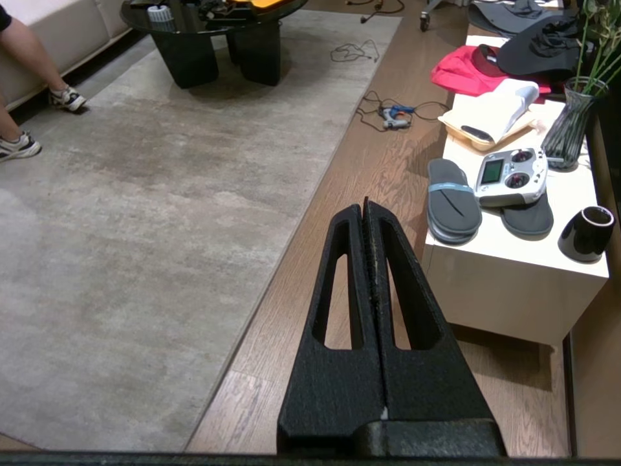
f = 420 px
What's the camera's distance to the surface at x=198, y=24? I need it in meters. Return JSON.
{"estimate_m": 1.856}

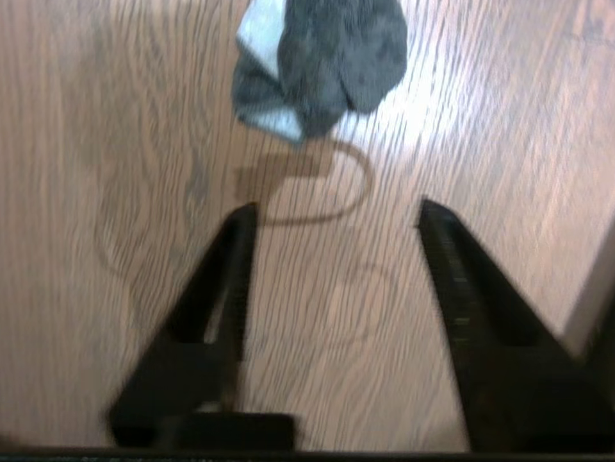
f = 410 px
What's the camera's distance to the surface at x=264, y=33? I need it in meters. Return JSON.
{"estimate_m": 0.299}

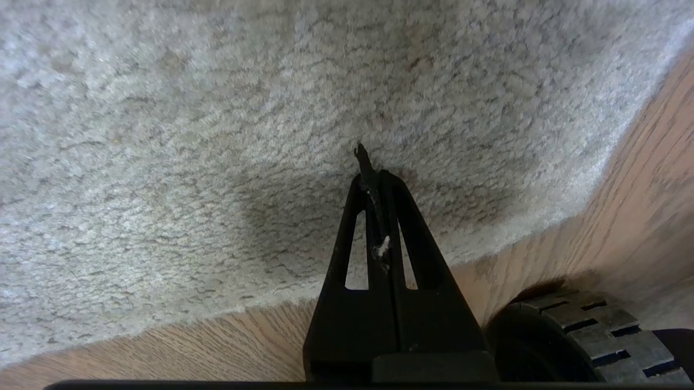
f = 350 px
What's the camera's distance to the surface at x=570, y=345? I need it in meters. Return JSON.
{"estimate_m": 0.222}

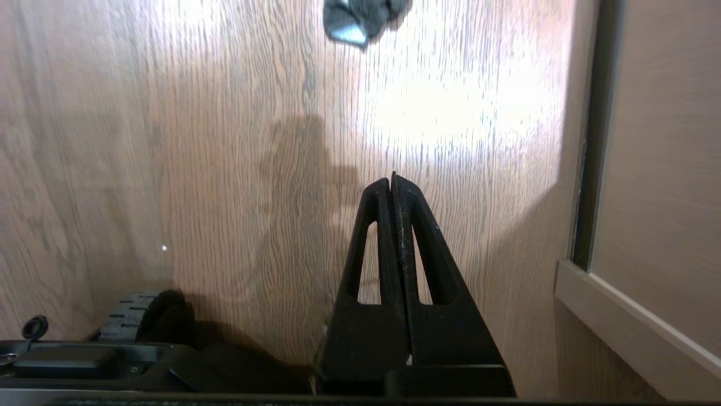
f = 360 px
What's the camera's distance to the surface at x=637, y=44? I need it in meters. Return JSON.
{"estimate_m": 0.409}

